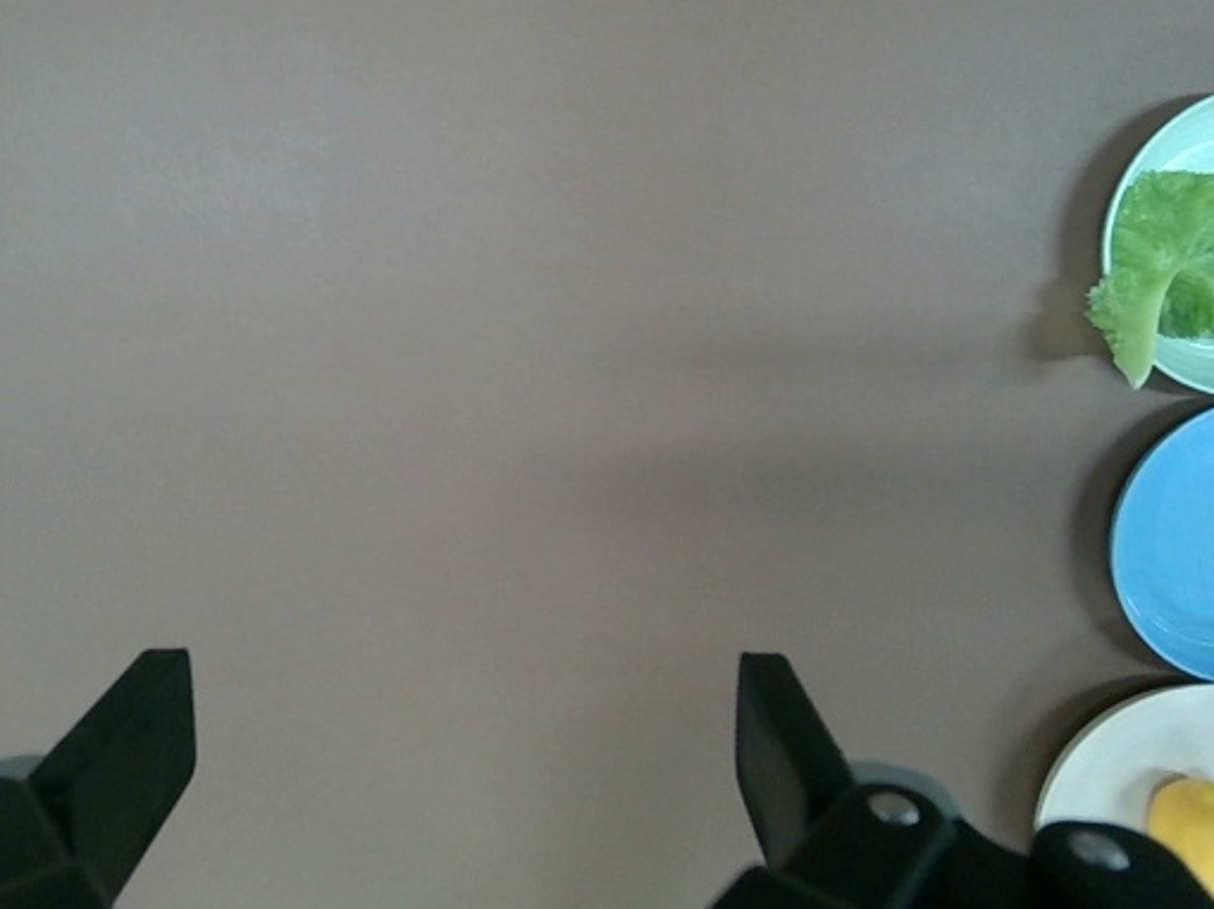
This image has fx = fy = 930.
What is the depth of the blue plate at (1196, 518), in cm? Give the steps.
Actual span ≈ 17.5 cm
Opposite edges: (1194, 418), (1194, 673)
Span in the image = 673 − 418 = 255 px
Distance = focal length × actual span / span in the image = 930 × 17.5 / 255 = 63.8 cm
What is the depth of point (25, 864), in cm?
9.1
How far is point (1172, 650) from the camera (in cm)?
62.0
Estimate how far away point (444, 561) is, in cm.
64.0
